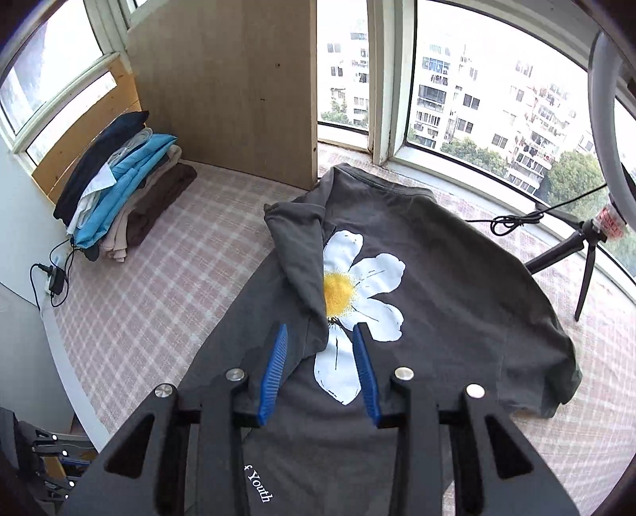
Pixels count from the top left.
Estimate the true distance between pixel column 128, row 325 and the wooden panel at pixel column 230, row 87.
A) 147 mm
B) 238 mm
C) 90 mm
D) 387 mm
D)
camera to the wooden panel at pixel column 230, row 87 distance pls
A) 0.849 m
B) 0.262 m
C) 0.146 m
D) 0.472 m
B)
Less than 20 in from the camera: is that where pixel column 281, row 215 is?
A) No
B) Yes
B)
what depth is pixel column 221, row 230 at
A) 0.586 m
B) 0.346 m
B)
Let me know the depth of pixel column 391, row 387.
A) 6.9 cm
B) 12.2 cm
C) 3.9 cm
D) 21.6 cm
A)
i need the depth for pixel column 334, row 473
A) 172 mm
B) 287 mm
A)
